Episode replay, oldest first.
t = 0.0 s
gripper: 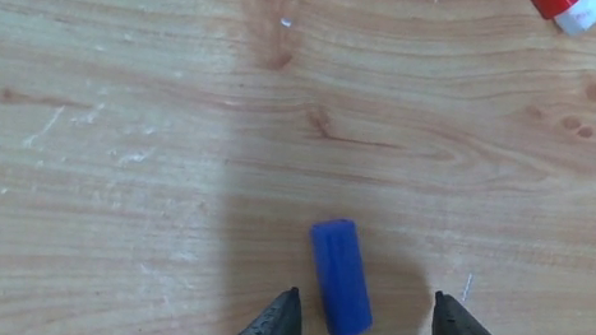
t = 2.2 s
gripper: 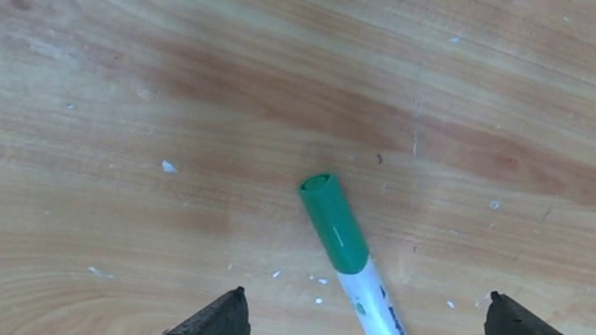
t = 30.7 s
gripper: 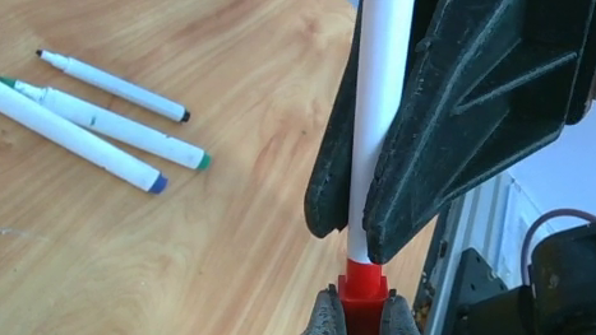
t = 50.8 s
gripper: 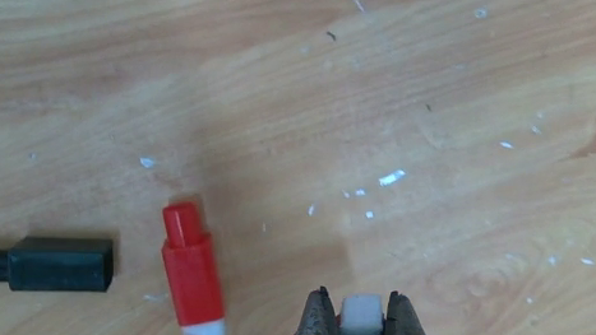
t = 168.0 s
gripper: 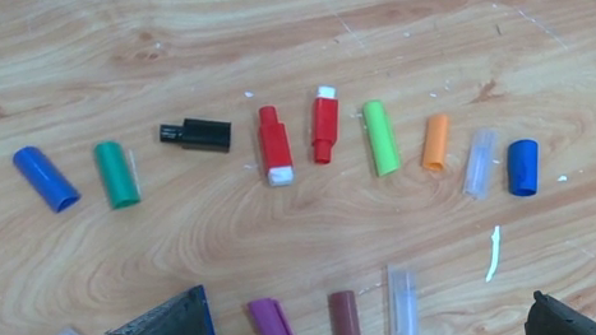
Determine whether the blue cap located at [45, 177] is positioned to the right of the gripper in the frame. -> No.
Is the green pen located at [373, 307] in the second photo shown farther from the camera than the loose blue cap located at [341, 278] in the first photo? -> Yes.
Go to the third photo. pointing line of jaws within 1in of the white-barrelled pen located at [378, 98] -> No.
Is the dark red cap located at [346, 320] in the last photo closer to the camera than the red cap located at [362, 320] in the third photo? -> No.
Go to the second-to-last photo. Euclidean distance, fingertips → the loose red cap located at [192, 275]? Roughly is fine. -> 2in.
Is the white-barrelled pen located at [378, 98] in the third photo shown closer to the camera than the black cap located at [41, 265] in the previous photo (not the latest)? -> Yes.
